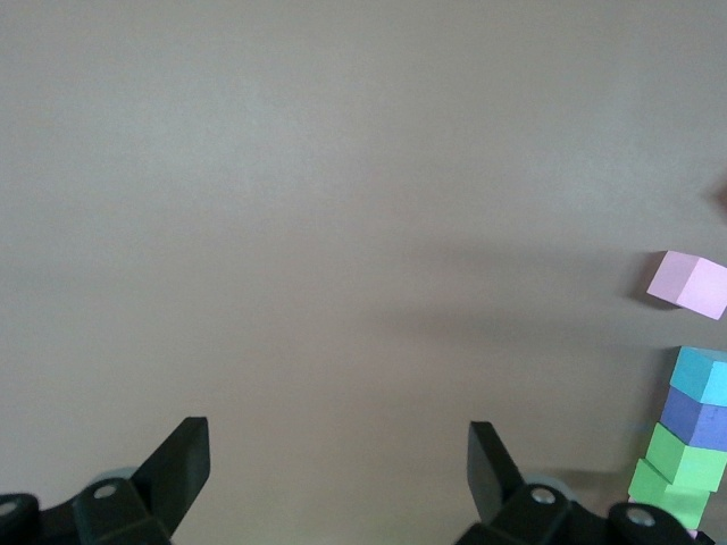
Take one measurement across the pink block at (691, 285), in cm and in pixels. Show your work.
Actual span: about 6.2 cm
Opposite edges: (683, 306), (703, 258)
Span in pixels = sqrt((703 - 683)^2 + (306 - 258)^2) = 52 px
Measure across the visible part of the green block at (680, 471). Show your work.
Actual span: about 5.8 cm
Opposite edges: (675, 485), (691, 446)
Span in pixels = sqrt((691 - 675)^2 + (485 - 446)^2) = 42 px
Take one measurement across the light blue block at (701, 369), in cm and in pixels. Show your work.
Actual span: about 7.2 cm
Opposite edges: (697, 401), (704, 349)
Span in pixels = sqrt((704 - 697)^2 + (401 - 349)^2) = 52 px
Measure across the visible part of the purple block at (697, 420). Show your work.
Actual span: about 5.6 cm
Opposite edges: (689, 444), (703, 404)
Span in pixels = sqrt((703 - 689)^2 + (444 - 404)^2) = 42 px
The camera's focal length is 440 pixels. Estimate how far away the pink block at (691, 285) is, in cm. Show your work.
Depth = focal length * actual span / span in pixels = 440 * 6.2 / 52 = 52.5 cm
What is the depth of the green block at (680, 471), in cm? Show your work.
Depth = focal length * actual span / span in pixels = 440 * 5.8 / 42 = 60.8 cm
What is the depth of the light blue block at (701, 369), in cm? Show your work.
Depth = focal length * actual span / span in pixels = 440 * 7.2 / 52 = 60.9 cm
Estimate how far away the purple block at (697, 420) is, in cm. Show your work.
Depth = focal length * actual span / span in pixels = 440 * 5.6 / 42 = 58.7 cm
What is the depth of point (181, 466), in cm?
12.9
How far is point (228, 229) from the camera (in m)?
0.583
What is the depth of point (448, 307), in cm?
60.0
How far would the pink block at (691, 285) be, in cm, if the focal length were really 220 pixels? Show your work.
Depth = focal length * actual span / span in pixels = 220 * 6.2 / 52 = 26.2 cm
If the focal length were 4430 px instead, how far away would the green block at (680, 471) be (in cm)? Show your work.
Depth = focal length * actual span / span in pixels = 4430 * 5.8 / 42 = 611.8 cm
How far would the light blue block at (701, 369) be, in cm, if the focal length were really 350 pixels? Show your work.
Depth = focal length * actual span / span in pixels = 350 * 7.2 / 52 = 48.5 cm
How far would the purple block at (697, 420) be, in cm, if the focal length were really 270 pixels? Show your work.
Depth = focal length * actual span / span in pixels = 270 * 5.6 / 42 = 36.0 cm
